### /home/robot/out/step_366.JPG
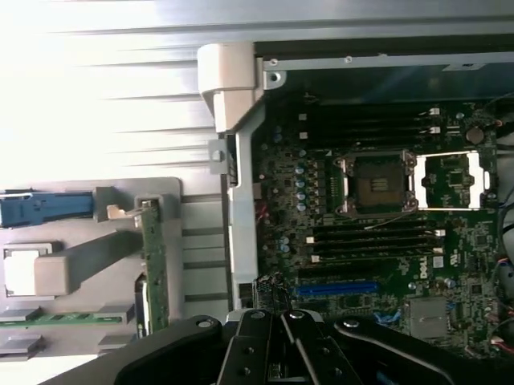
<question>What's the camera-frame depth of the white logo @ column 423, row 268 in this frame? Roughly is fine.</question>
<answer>Around 14 in.</answer>
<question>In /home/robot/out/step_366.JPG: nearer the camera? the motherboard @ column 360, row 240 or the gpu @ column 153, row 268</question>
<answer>The gpu.</answer>
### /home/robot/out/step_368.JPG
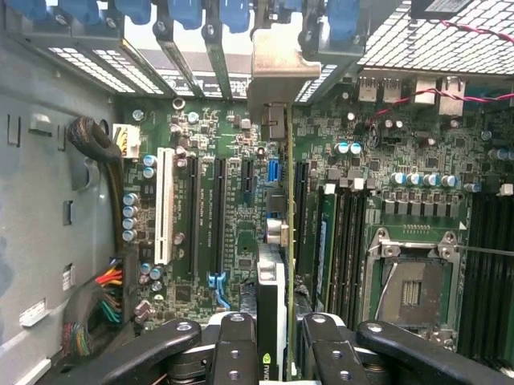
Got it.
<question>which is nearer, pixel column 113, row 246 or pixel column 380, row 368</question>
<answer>Pixel column 380, row 368.</answer>
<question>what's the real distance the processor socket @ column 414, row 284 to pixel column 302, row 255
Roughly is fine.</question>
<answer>Around 4 in.</answer>
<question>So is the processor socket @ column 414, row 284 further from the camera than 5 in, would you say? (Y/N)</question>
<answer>Y.</answer>
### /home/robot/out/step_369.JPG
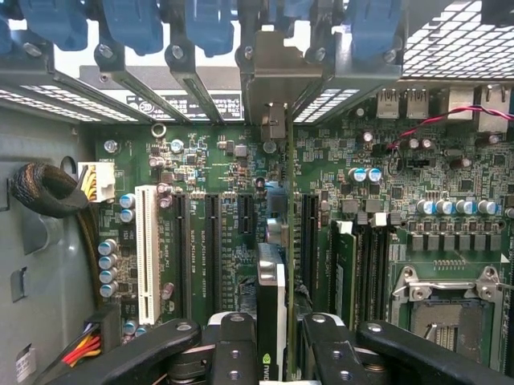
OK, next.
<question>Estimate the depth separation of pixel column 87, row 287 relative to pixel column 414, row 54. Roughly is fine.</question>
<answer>Around 3 in.</answer>
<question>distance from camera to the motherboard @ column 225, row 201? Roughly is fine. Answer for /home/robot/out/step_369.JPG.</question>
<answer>Around 8 in.</answer>
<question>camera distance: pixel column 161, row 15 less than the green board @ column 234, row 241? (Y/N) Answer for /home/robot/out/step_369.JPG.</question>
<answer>Y.</answer>
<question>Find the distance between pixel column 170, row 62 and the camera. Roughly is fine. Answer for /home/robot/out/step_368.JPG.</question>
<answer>Around 6 in.</answer>
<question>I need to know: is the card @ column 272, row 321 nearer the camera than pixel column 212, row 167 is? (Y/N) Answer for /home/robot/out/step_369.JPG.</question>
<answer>Y.</answer>
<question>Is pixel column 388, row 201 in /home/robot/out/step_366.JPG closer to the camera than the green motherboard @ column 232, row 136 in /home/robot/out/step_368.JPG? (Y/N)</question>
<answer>N.</answer>
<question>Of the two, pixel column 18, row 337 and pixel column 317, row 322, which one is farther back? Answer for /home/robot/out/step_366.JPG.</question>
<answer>Pixel column 18, row 337.</answer>
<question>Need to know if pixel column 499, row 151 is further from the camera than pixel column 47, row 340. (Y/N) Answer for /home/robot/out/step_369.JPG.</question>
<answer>Y.</answer>
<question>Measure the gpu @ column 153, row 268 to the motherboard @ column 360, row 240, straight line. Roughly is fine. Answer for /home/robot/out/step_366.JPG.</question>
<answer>Around 9 in.</answer>
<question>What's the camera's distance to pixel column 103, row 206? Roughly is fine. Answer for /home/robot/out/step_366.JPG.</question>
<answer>Around 14 in.</answer>
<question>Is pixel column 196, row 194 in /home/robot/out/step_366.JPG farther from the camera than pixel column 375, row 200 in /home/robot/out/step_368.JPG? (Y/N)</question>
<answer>Y.</answer>
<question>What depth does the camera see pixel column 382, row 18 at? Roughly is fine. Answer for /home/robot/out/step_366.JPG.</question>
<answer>Around 15 in.</answer>
